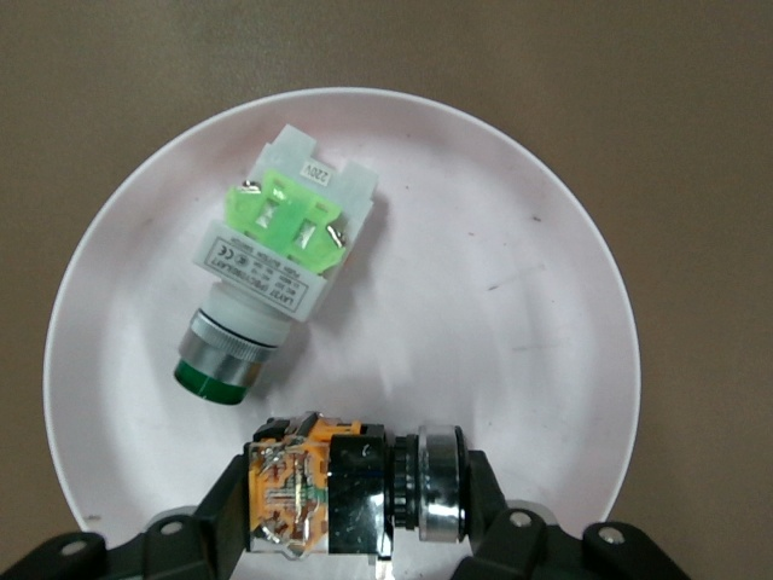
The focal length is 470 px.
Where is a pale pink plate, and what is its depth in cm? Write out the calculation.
Position in the image: (519, 254)
Endpoints: (51, 319), (630, 308)
Size in the image = √((630 - 51)² + (319 - 308)²) = 579 px
True size ≈ 18.0 cm
Depth = focal length · true size / size in the image = 470 · 18.0 / 579 = 14.6 cm
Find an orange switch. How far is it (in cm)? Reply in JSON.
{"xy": [317, 487], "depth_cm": 13.4}
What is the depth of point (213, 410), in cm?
16.1
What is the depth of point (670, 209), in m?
0.164
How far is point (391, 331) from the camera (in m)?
0.162
